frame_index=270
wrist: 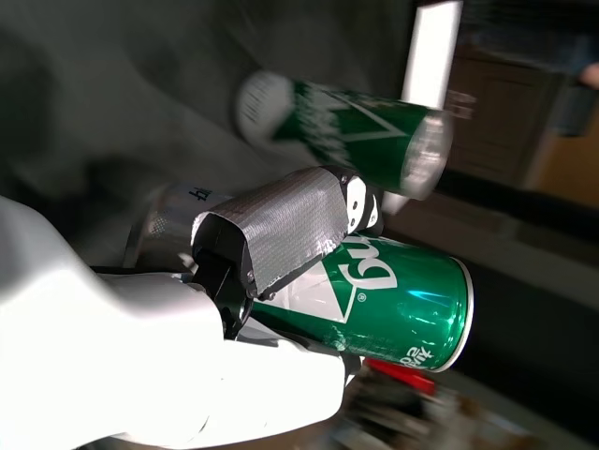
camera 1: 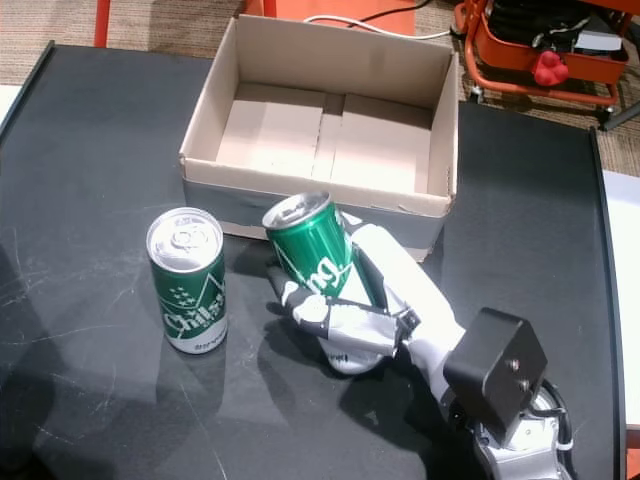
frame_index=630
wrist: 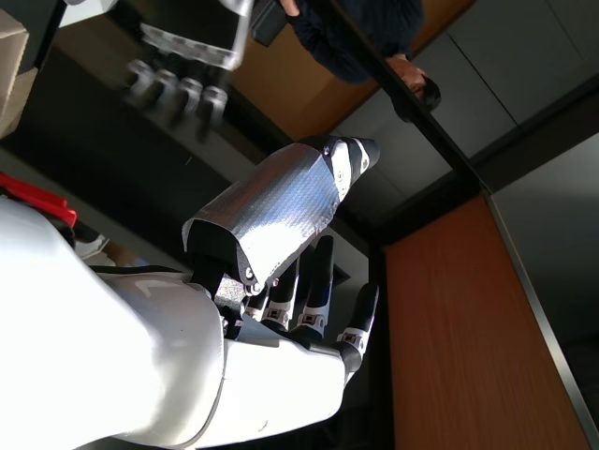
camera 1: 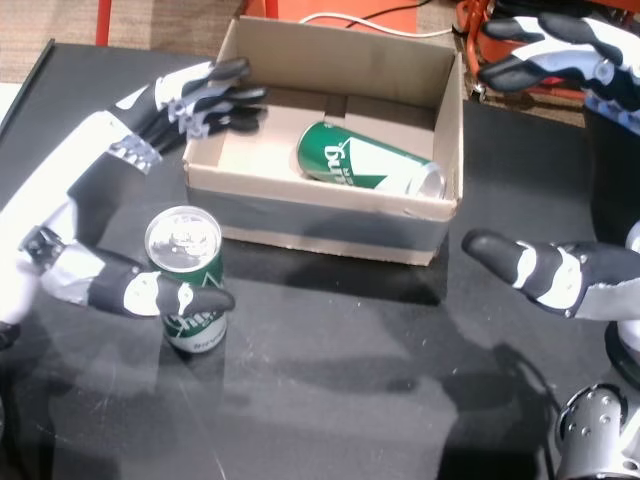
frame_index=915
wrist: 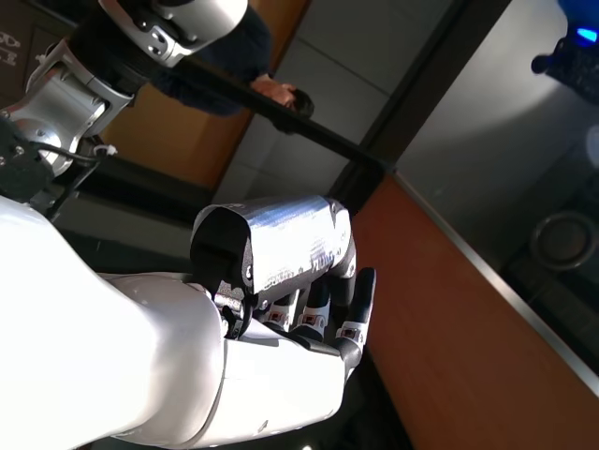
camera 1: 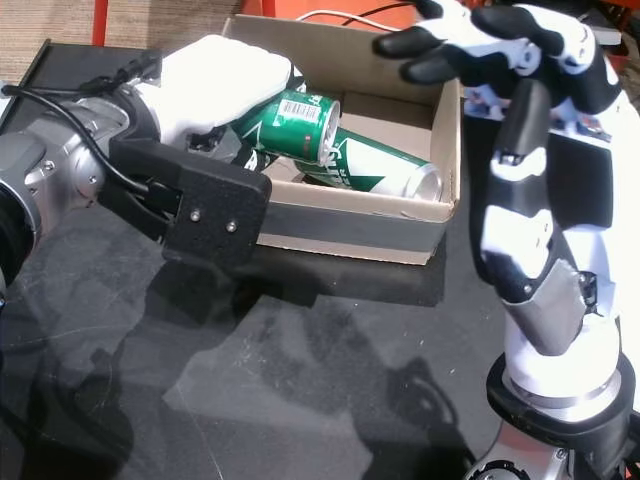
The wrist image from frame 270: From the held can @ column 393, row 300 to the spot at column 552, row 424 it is 300 centimetres.
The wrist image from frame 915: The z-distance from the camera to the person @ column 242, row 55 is 152 centimetres.
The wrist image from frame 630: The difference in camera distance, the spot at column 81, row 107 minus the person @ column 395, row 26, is 84 centimetres.
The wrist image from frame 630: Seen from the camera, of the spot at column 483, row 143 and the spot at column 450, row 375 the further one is the spot at column 483, row 143.
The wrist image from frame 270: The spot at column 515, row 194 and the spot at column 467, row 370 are 241 centimetres apart.
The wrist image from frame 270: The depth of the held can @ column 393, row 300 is 14 centimetres.
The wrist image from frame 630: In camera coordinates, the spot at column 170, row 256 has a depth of 299 centimetres.
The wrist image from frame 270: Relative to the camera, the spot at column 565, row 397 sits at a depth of 228 centimetres.
